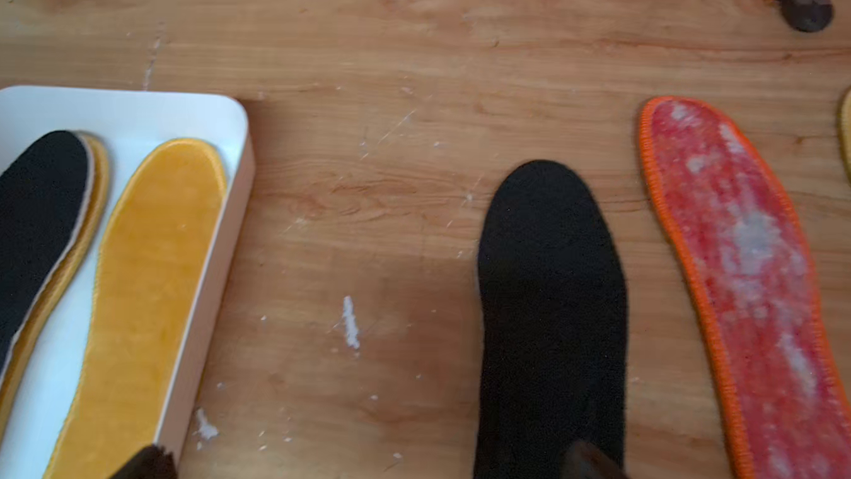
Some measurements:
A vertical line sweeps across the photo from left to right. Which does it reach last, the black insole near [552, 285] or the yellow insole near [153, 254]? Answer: the black insole
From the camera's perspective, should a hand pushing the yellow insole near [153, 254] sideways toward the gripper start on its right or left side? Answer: left
